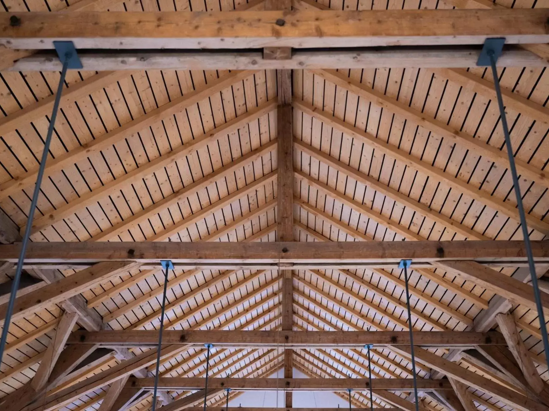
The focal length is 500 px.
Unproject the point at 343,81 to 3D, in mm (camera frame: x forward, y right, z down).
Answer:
(5564, 770, -1390)

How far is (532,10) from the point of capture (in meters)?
3.20

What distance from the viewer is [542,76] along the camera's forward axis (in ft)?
14.2

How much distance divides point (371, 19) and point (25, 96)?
3254 mm

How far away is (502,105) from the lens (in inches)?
123

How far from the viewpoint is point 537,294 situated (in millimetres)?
2682

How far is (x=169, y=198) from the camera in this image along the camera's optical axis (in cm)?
667

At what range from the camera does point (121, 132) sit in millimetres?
5411

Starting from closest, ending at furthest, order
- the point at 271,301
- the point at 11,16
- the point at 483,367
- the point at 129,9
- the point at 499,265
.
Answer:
the point at 11,16, the point at 129,9, the point at 499,265, the point at 483,367, the point at 271,301

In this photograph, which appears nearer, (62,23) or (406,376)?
(62,23)

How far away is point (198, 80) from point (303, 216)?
11.7ft

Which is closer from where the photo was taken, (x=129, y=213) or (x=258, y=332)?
(x=129, y=213)

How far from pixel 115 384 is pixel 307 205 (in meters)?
5.16

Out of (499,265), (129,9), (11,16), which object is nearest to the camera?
(11,16)

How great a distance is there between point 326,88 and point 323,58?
2.58 meters

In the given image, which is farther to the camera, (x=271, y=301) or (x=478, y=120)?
(x=271, y=301)

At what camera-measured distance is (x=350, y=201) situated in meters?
7.20

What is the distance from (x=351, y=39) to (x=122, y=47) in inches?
59.4

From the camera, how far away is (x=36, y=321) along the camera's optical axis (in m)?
7.49

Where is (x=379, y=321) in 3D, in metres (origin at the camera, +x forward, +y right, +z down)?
(9.88, 2.08, 2.31)

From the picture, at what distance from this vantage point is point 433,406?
1202 centimetres

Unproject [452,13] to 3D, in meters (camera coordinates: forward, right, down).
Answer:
(3.26, 1.17, -1.27)

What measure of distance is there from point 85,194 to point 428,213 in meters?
4.23
